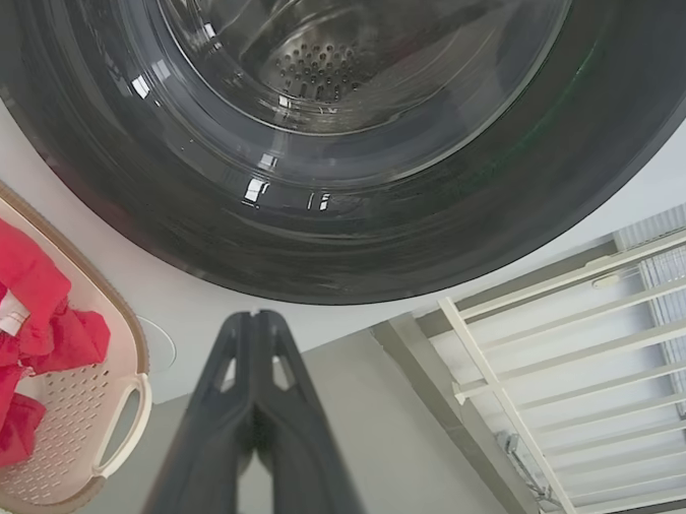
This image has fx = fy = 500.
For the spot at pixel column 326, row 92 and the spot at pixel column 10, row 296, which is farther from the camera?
the spot at pixel column 326, row 92
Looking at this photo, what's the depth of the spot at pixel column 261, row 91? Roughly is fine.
roughly 42 centimeters
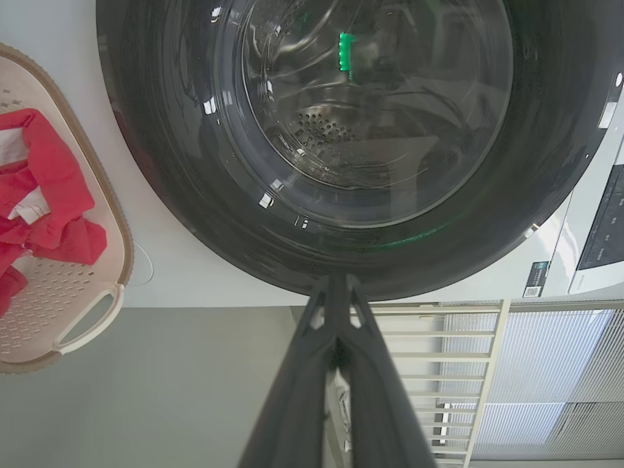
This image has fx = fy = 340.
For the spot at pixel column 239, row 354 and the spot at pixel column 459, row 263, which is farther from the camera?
the spot at pixel column 239, row 354
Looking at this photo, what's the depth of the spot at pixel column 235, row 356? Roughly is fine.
roughly 110 centimeters
